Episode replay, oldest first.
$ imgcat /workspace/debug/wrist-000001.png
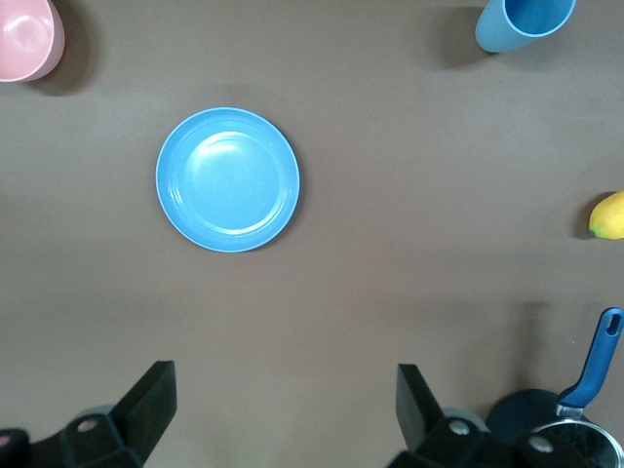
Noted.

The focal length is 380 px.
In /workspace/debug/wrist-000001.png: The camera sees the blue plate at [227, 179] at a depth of 54 centimeters.
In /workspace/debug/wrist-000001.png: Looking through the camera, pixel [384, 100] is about 52 centimeters away.
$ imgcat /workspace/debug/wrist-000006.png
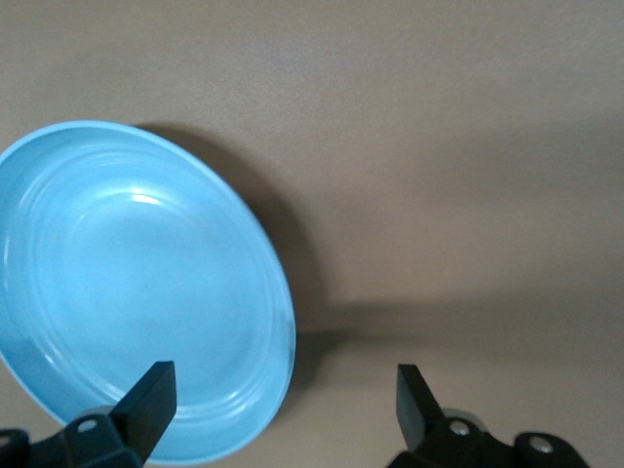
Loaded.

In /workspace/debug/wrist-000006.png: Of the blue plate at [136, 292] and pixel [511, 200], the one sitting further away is the blue plate at [136, 292].
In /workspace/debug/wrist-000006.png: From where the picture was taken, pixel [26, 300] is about 23 centimeters away.
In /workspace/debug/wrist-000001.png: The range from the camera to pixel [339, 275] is 57 centimeters.
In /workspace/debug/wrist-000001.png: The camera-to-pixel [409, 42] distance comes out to 51 centimeters.
